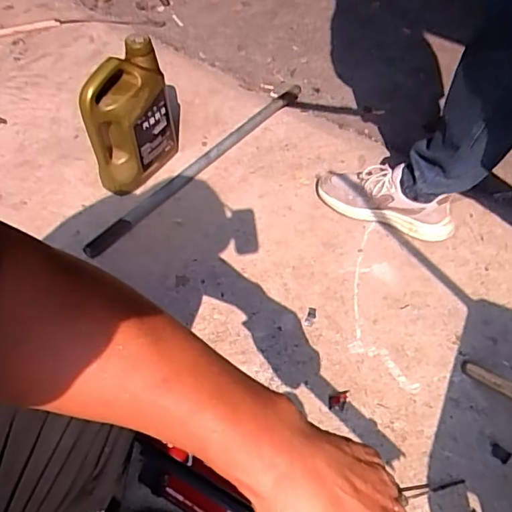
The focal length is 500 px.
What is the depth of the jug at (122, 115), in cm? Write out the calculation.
Edges: (110, 56), (147, 181)
Real span ≈ 26.6 cm
Span in the image = √((147 − 110)² + (181 − 56)²) = 130 px
Depth = focal length × real span / span in the image = 500 × 26.6 / 130 = 102.3 cm
